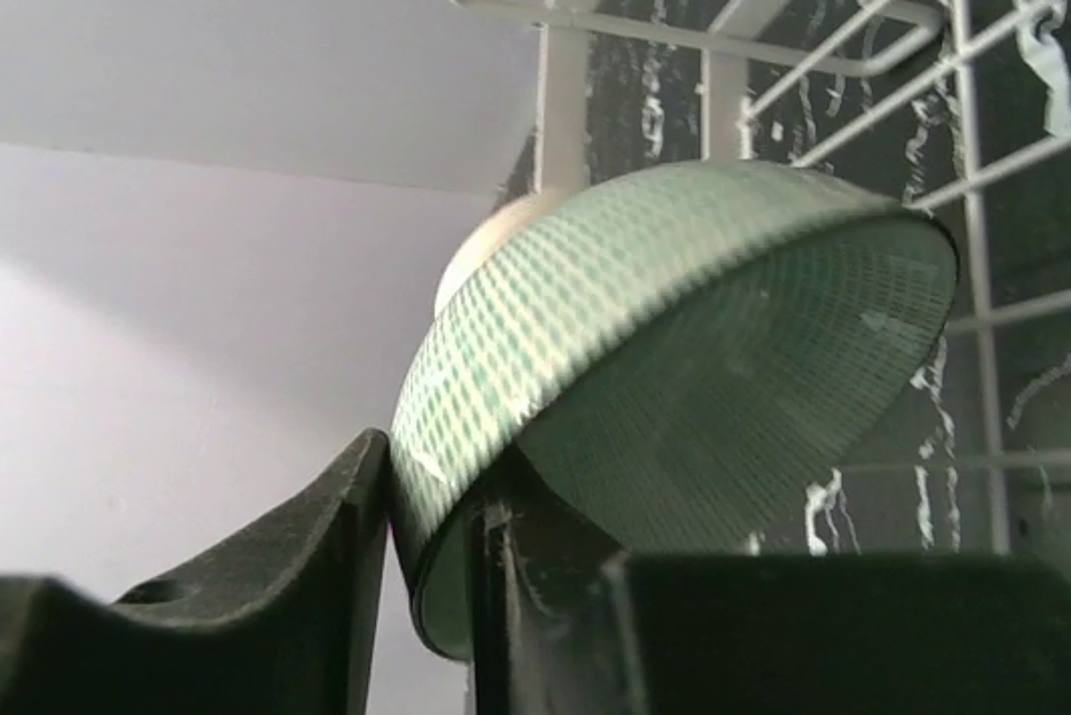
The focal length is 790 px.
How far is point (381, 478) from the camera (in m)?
0.132
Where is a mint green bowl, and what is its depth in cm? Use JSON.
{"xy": [687, 339], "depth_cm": 17.0}
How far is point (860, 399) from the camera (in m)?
0.169
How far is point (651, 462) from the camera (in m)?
0.185
